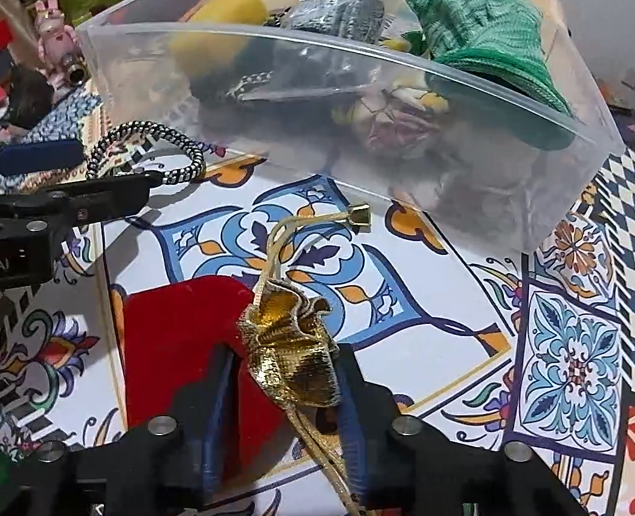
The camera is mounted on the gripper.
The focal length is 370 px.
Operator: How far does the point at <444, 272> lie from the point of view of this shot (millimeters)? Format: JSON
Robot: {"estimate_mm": 151}
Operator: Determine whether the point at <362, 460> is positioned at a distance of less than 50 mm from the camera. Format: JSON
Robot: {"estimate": false}
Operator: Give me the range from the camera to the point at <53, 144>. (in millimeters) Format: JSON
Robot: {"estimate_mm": 162}
